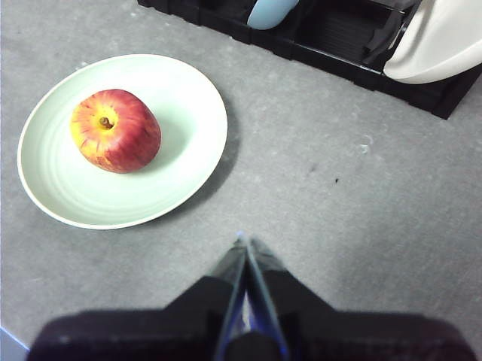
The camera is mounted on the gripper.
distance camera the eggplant no eggplant in this image
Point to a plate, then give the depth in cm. (173, 162), 33.3 centimeters
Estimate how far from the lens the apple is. 27.5 centimeters
